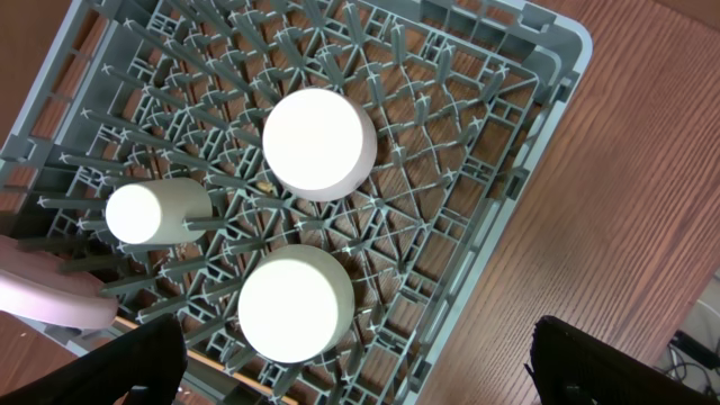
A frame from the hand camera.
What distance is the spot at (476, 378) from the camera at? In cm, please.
Roughly 41.4 cm from the viewpoint.

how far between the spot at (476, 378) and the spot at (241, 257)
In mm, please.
I'd say 309 mm.

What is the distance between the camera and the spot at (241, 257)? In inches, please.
Estimated at 17.4 in.

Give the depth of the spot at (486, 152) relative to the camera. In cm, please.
41.3 cm.

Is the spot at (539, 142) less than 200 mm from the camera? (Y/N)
N.

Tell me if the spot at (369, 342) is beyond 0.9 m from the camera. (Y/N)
N.

